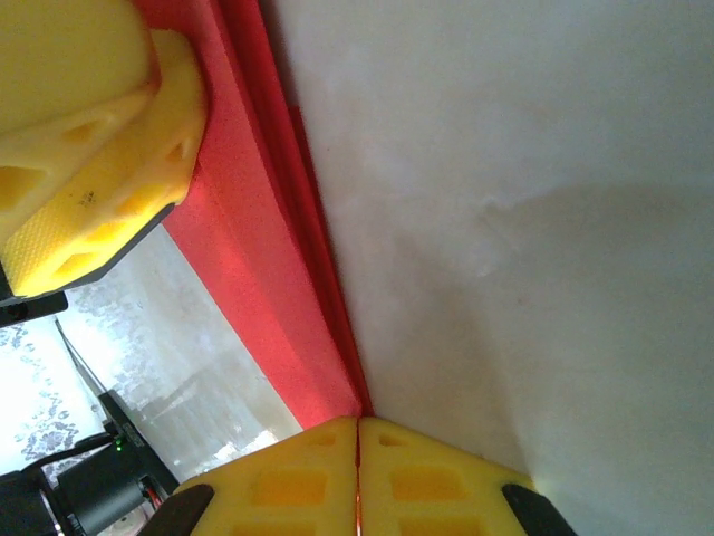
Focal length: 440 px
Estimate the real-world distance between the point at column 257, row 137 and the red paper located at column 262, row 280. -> 3.3 centimetres
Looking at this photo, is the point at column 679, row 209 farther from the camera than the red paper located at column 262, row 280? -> nope
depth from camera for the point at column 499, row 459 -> 6.8 centimetres
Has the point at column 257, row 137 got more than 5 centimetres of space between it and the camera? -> yep
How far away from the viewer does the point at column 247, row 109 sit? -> 7.2 centimetres
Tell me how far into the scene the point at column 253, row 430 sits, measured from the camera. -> 15.1 centimetres
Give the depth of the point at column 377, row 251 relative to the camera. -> 7.0 centimetres
